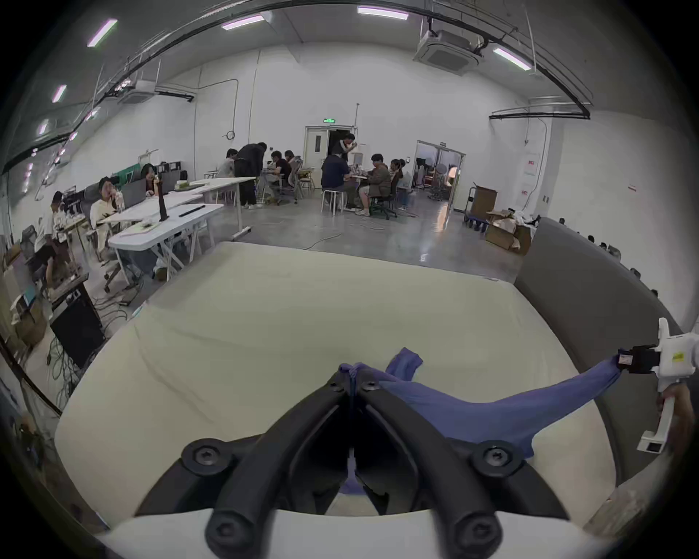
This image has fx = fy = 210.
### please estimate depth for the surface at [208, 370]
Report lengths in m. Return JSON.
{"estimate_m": 0.46}

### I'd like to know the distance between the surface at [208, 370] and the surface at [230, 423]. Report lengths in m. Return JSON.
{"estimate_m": 0.17}

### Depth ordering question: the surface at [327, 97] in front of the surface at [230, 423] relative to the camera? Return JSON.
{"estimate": false}

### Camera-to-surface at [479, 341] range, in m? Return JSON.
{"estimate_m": 0.68}

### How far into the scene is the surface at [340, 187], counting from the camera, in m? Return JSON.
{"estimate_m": 3.51}

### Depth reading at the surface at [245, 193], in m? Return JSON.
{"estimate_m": 3.38}

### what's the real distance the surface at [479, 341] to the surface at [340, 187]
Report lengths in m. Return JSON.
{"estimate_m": 3.48}

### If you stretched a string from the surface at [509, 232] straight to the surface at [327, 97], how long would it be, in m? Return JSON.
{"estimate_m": 6.20}

